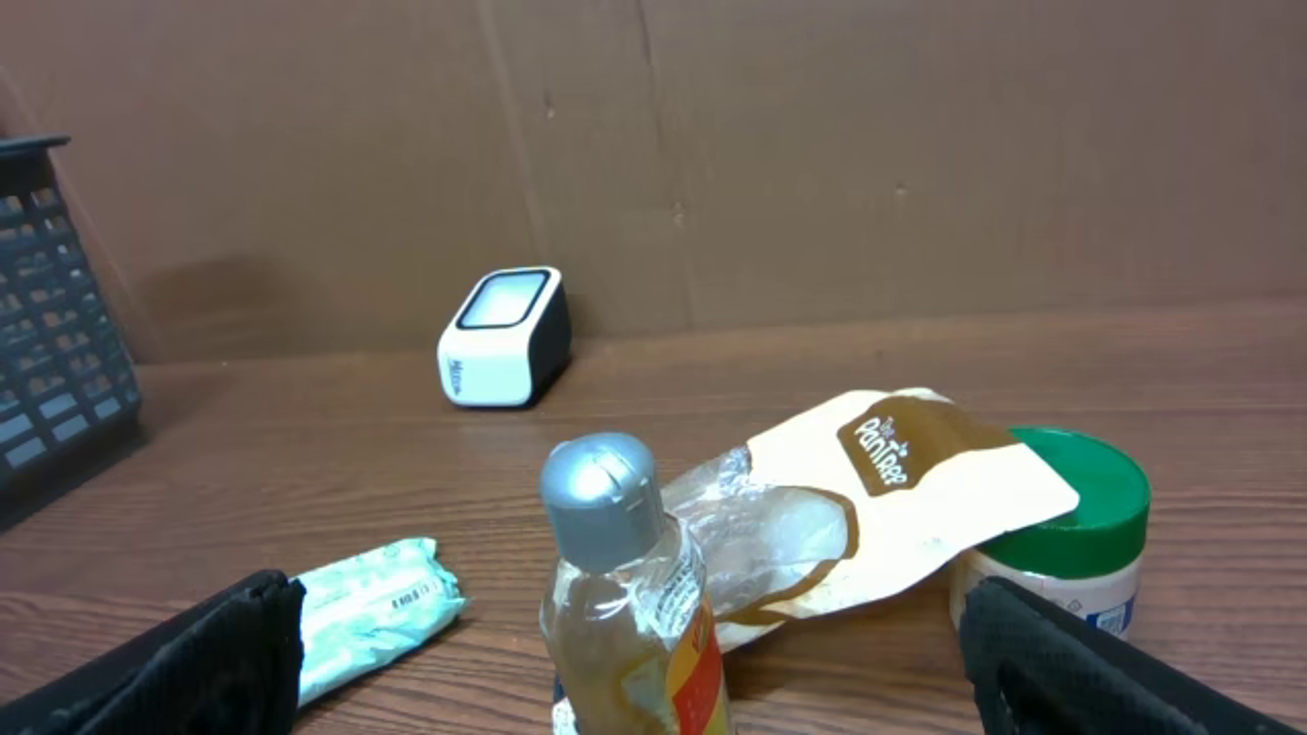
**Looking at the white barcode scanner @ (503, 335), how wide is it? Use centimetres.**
Approx. 11.6 cm.

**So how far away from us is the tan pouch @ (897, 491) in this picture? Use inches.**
Approx. 10.8 in.

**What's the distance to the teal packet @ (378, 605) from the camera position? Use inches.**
Approx. 13.5 in.

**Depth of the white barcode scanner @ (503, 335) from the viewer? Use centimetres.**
Approx. 55.3 cm.

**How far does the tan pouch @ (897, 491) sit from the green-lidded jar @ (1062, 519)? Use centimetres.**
Approx. 6.1 cm.

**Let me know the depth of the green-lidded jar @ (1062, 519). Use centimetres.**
Approx. 23.1 cm.

